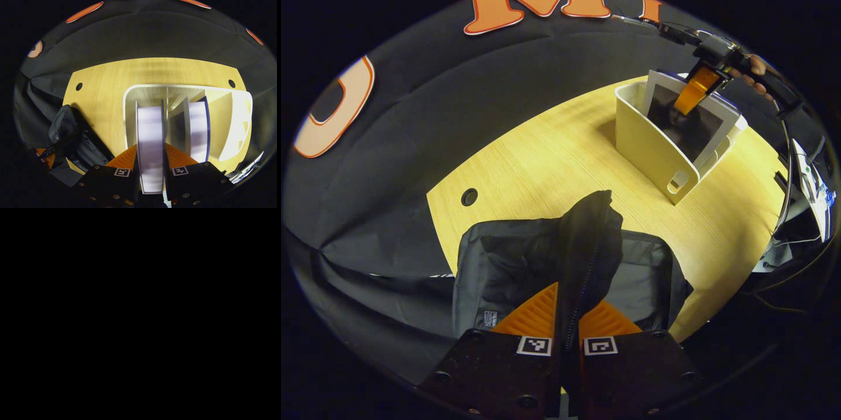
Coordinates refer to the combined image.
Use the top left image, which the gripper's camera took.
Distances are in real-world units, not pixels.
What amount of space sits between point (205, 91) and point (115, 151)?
380mm

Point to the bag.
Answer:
(69, 135)

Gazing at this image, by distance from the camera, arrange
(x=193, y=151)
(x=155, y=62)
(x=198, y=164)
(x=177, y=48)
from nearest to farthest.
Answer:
1. (x=198, y=164)
2. (x=193, y=151)
3. (x=177, y=48)
4. (x=155, y=62)

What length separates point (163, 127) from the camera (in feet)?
0.38

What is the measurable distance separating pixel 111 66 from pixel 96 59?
0.10 meters

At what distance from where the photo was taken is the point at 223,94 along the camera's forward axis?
14.5 centimetres

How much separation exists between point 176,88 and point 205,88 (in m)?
0.06

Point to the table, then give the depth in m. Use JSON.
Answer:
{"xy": [101, 86], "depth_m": 0.410}

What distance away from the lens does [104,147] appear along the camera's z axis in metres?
0.32

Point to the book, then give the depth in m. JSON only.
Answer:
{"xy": [149, 138], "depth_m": 0.113}

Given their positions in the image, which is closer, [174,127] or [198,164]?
[198,164]

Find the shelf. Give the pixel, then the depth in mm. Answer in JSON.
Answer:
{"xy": [130, 98], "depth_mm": 191}

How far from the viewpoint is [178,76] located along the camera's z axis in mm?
339

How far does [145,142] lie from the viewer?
11.3cm

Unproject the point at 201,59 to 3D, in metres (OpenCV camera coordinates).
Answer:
(0.292, -0.248, 0.313)

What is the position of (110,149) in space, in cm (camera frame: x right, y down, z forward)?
(-12.4, 21.3, 33.1)

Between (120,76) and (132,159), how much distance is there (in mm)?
384

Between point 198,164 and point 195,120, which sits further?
point 195,120

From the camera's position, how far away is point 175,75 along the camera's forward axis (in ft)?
1.12

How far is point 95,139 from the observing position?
0.33 metres

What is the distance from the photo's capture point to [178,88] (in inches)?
6.08
